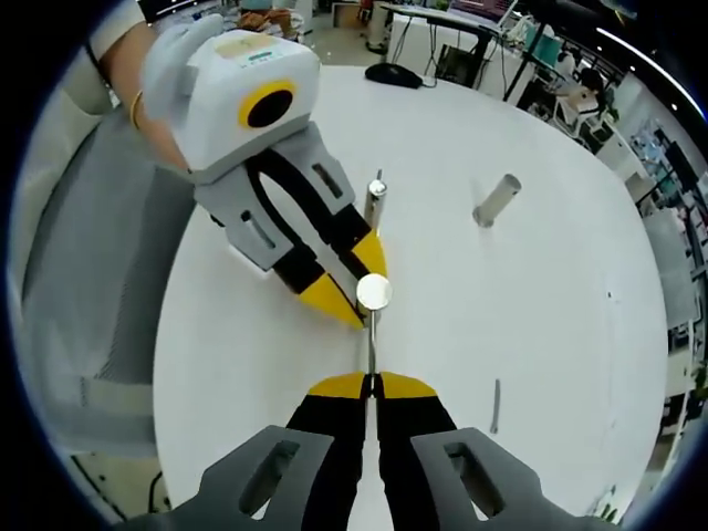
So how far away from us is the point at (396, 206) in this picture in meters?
0.223 metres

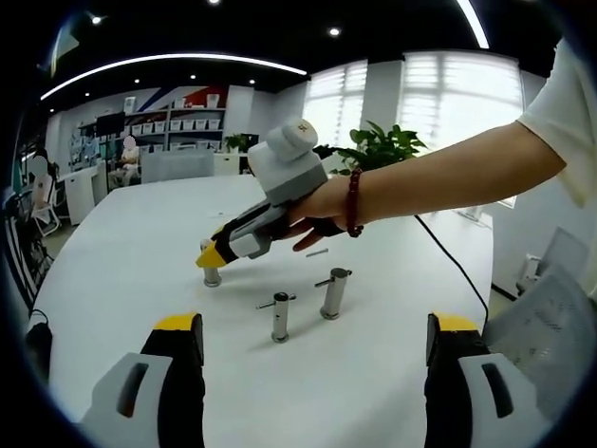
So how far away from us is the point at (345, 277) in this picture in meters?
0.204 metres

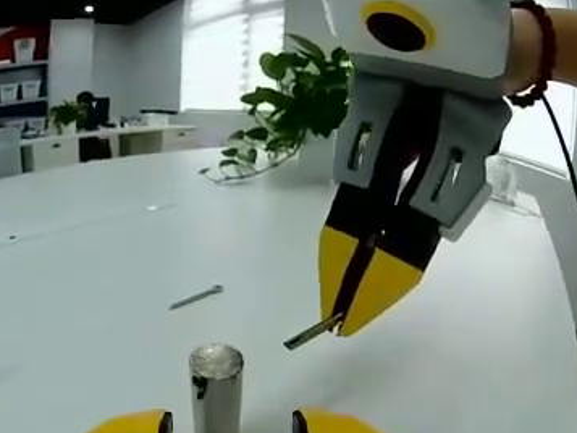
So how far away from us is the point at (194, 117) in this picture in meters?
3.798 metres

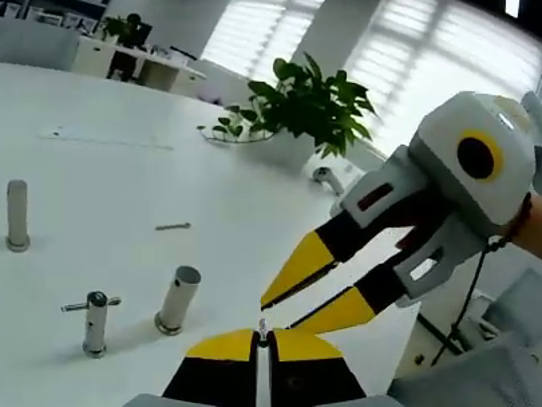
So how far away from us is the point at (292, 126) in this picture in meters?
0.797 metres

